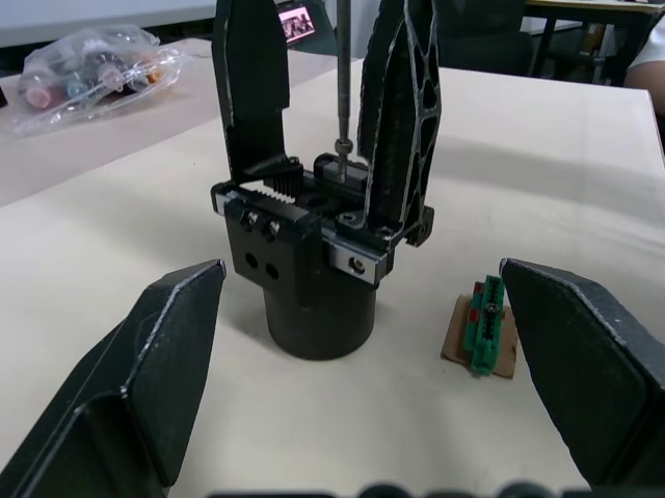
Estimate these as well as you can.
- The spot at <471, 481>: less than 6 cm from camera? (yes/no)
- No
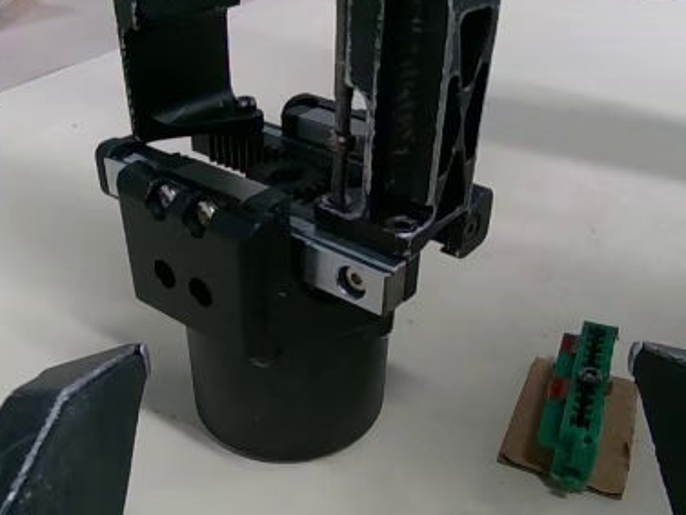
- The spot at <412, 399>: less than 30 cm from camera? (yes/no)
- Yes
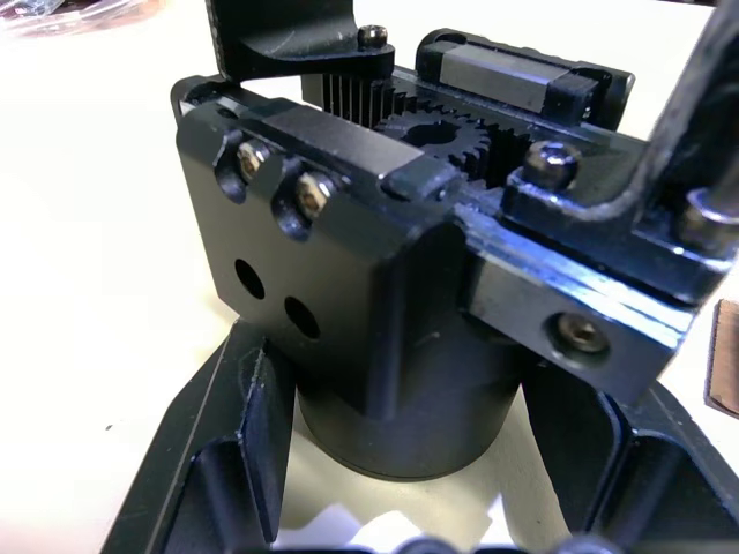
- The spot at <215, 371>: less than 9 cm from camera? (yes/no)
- Yes
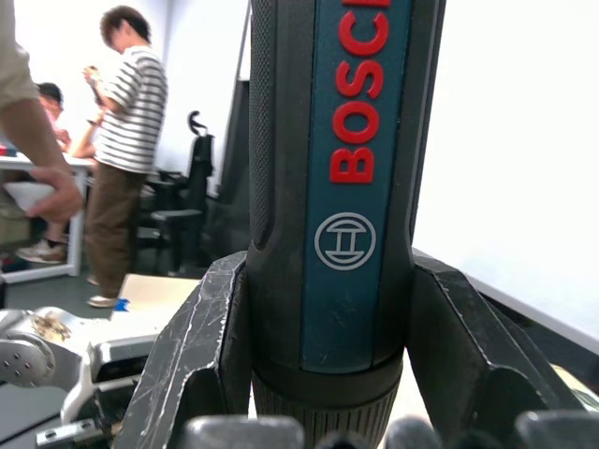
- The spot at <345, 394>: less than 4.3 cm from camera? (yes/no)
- No
